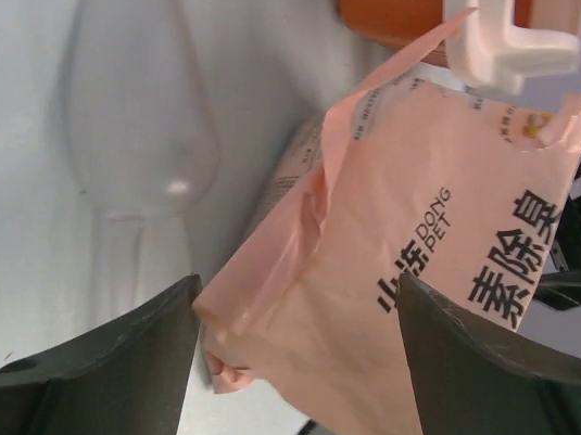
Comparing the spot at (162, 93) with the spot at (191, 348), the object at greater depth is the spot at (162, 93).
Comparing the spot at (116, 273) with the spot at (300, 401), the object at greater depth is the spot at (116, 273).
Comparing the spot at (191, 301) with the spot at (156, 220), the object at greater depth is the spot at (156, 220).
